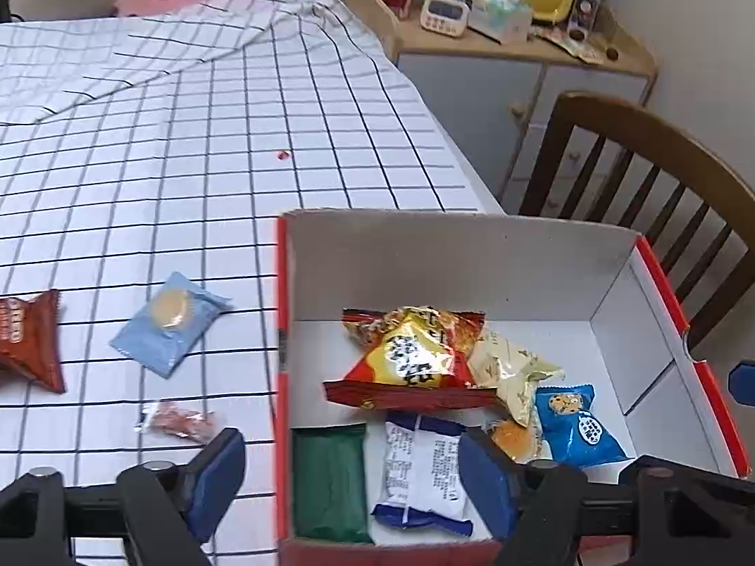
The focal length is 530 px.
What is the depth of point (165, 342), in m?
0.385
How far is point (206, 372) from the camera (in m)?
0.382
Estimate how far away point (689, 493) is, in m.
0.079
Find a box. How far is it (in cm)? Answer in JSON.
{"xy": [582, 293], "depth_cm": 42.0}
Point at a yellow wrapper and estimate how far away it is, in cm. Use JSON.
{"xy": [504, 366], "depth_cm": 34.7}
